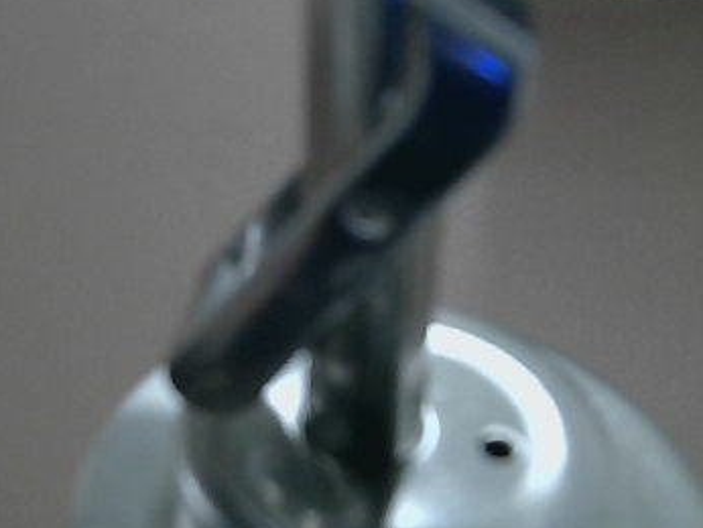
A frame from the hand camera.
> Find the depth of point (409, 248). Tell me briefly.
Along the camera's viewing axis, point (409, 248) is 12.4 cm out.
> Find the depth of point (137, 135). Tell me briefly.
Along the camera's viewing axis, point (137, 135) is 39.9 cm out.
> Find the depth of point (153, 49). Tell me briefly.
Along the camera's viewing axis, point (153, 49) is 44.3 cm out.
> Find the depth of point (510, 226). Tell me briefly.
Along the camera's viewing axis, point (510, 226) is 37.6 cm out.
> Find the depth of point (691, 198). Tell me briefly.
Along the camera's viewing axis, point (691, 198) is 39.6 cm out.
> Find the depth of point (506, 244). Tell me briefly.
Along the camera's viewing axis, point (506, 244) is 36.9 cm out.
